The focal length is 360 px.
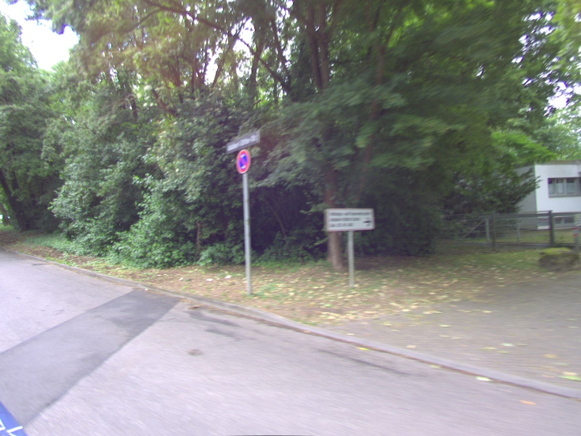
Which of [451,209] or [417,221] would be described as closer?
[417,221]

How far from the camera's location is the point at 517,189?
20.5 m

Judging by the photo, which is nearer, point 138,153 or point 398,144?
point 398,144

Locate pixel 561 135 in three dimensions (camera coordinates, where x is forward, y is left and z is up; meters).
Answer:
(55.89, -40.18, 11.93)

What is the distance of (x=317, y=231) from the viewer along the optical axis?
34.2ft

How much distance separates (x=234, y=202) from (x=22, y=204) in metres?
25.7

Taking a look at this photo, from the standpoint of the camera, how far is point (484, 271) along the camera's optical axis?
902 cm

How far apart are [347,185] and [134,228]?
293 inches

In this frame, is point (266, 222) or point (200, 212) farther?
point (266, 222)

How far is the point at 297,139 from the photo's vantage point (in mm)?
7912

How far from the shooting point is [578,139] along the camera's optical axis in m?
66.8

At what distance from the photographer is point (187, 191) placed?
943 centimetres

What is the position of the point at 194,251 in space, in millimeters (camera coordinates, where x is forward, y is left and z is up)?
(10513, 2827, -972)

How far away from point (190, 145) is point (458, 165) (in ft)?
22.2

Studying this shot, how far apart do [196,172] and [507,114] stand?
6.76 m

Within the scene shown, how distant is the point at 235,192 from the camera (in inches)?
358

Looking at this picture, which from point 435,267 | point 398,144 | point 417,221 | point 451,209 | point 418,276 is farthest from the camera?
point 451,209

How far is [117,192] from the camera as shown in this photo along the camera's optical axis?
13932mm

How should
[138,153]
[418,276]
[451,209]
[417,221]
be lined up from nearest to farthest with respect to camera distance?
[418,276], [417,221], [138,153], [451,209]

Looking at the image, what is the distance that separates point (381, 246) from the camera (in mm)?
11052

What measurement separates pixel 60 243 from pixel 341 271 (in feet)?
51.3

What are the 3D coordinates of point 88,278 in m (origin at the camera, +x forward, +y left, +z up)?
(9.80, 5.61, -1.64)

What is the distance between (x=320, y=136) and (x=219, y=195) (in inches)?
151
